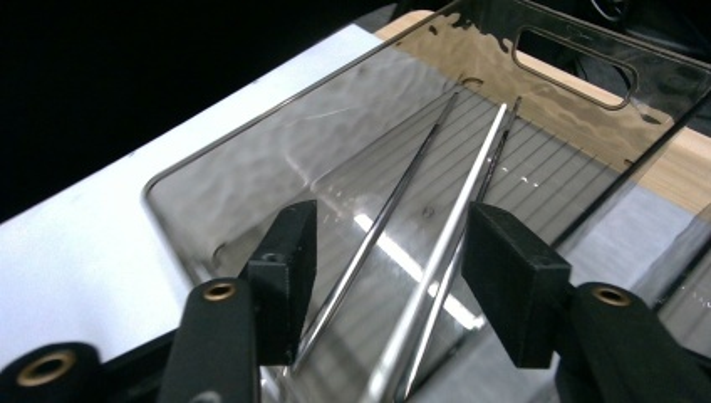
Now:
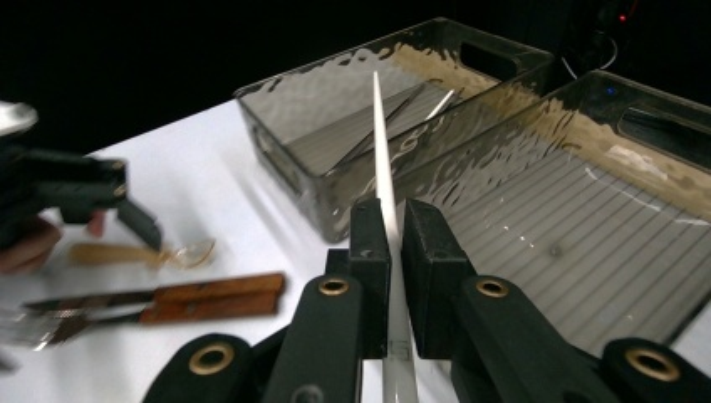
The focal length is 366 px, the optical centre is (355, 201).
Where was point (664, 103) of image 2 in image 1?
out of view
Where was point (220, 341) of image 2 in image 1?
on the gripper
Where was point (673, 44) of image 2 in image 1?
out of view
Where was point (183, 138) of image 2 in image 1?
[96, 212]
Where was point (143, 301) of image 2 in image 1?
out of view
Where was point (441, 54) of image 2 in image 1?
[484, 43]
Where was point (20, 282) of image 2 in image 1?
out of view
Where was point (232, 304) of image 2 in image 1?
out of view
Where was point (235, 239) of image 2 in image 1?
out of view
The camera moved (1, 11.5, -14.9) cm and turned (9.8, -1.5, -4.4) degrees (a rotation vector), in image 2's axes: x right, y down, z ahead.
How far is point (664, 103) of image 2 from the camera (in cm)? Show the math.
Same point in image 1: out of view, so can't triangulate
Depth ~ 28.0 cm
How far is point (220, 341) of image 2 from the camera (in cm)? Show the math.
Same point in image 1: it moves with the camera, so can't triangulate
Depth ~ 5.8 cm
